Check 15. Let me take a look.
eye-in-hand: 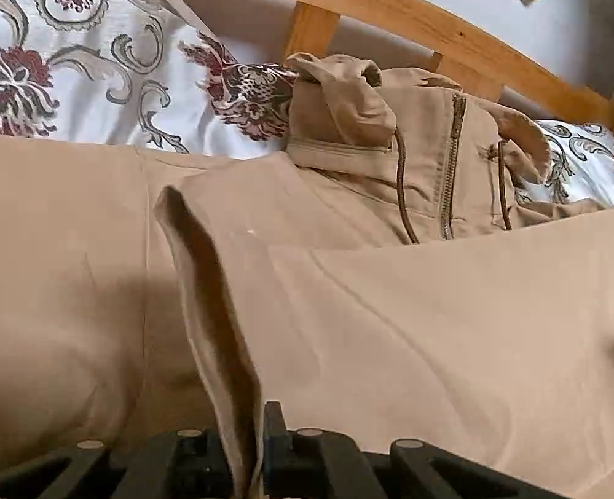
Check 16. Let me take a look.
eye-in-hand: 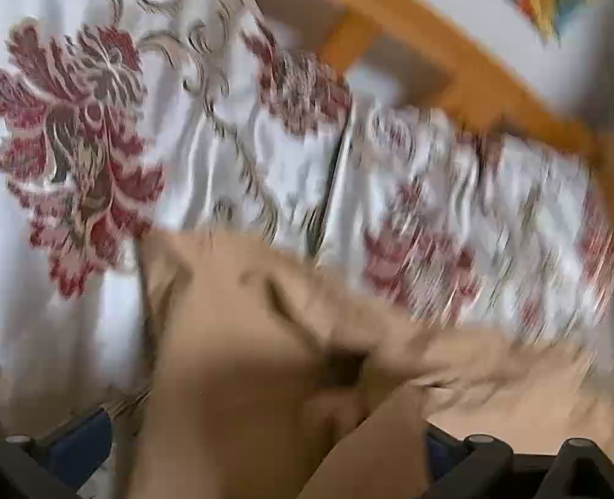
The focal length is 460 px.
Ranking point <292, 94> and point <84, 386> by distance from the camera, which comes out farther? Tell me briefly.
Farther: point <292, 94>
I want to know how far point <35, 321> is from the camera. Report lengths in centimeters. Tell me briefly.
Roughly 17cm.
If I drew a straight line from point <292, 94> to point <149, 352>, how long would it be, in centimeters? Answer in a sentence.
The distance is about 31cm.
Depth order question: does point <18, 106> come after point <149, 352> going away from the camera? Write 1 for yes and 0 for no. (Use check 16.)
0
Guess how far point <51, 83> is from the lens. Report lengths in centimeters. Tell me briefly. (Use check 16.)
About 21cm.
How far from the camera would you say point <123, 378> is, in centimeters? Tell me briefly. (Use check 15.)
About 16cm.
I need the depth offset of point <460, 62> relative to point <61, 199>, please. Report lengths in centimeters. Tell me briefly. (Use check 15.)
Roughly 32cm.
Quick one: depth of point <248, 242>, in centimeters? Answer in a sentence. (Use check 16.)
That's 31cm.
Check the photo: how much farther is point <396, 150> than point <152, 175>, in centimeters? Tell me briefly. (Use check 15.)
Something like 6cm.
